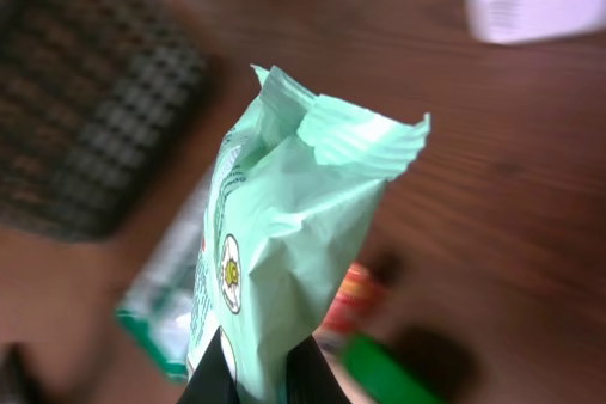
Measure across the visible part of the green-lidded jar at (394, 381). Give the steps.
True span ~ 2.5 cm
Edges: (377, 402), (406, 369)
Span in pixels = sqrt((406 - 377)**2 + (402 - 369)**2) = 44 px
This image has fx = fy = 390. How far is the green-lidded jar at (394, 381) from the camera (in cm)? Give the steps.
Depth = focal length * true span / span in pixels = 390 * 2.5 / 44 = 22.2 cm
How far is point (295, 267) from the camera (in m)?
0.073
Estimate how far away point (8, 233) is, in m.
0.836
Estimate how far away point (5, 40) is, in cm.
39.6
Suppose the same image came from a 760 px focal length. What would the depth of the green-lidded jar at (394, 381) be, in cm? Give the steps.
Depth = focal length * true span / span in pixels = 760 * 2.5 / 44 = 43.2 cm
